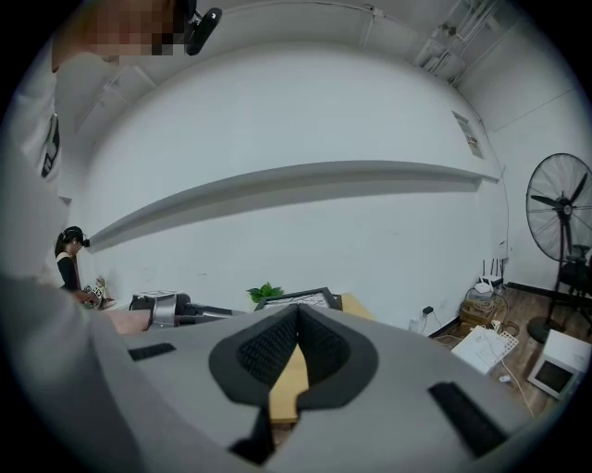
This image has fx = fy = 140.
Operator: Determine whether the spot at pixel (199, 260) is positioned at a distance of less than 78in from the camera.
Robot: yes
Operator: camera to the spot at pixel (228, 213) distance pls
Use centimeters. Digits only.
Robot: 84.1
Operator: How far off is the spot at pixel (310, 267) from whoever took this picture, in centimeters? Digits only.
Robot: 83.7
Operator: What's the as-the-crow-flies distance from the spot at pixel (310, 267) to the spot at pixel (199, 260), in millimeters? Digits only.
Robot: 751
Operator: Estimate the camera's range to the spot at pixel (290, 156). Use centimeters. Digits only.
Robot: 67.7
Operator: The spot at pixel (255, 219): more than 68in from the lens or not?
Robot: no
